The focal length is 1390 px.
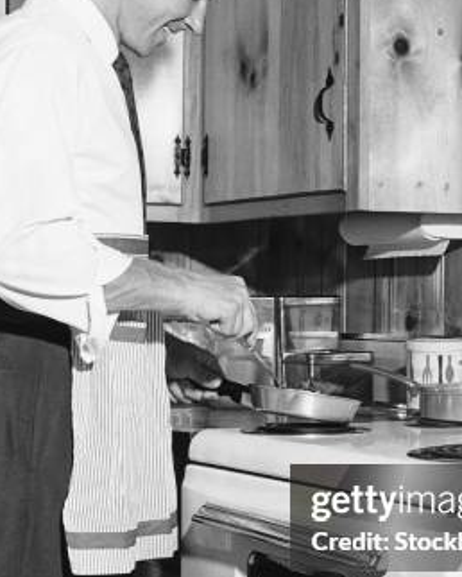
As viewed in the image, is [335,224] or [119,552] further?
[335,224]

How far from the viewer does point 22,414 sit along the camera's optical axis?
1.85 meters

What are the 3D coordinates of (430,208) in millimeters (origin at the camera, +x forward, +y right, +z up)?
(2528, 365, 146)

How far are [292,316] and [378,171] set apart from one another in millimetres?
490

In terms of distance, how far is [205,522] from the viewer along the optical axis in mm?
2047

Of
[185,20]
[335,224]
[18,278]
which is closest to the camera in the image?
[18,278]

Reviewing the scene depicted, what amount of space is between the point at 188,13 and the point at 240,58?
0.90 meters

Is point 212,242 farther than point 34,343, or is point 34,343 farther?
point 212,242

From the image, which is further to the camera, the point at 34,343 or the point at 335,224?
the point at 335,224

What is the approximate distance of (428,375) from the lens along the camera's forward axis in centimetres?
251

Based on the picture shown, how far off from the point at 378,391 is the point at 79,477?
1027 mm

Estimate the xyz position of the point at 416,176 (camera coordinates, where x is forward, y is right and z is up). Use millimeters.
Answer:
(2522, 337, 204)

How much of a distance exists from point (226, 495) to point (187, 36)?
1359mm

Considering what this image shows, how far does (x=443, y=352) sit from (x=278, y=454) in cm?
66

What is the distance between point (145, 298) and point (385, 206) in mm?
818

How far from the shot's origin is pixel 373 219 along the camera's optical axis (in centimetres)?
269

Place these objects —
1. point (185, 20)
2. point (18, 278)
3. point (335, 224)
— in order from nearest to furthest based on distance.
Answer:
point (18, 278)
point (185, 20)
point (335, 224)

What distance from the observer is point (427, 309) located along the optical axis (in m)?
2.78

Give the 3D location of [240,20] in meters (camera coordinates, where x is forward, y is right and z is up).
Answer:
(2.92, 0.02, 0.56)

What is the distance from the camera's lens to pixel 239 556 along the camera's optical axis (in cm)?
201

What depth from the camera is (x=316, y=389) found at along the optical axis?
2.69 m

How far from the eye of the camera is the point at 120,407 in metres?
1.89

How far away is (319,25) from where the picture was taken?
104 inches
